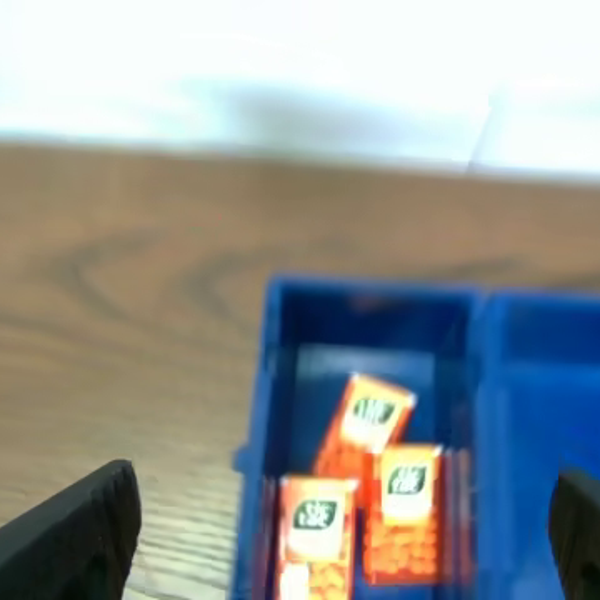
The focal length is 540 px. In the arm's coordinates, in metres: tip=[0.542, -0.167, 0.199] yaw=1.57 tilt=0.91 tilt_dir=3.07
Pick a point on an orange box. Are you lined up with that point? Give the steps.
Orange box: pixel (317, 517)
Where the gripper would land if lowered straight down: (320, 532)
Gap right in the picture ~ -0.002 m
Gap up in the picture ~ 0.006 m
Picture right, in the arm's axes = (cos(yaw), sin(yaw)) = (cos(1.57), sin(1.57)) = (0.001, 1.000)
Picture up, in the arm's axes = (-sin(yaw), cos(yaw)) = (-1.000, 0.001)
Move = gap right * picture right + gap up * picture up = -0.002 * (0.001, 1.000) + 0.006 * (-1.000, 0.001) = (-0.006, -0.002) m
New position = tip + move = (0.542, -0.167) + (-0.006, -0.002) = (0.536, -0.169) m
Length of the move = sqrt((-0.006)**2 + (-0.002)**2) = 0.006 m
Lined up (within 0.02 m)? 0.006 < 0.02, so yes
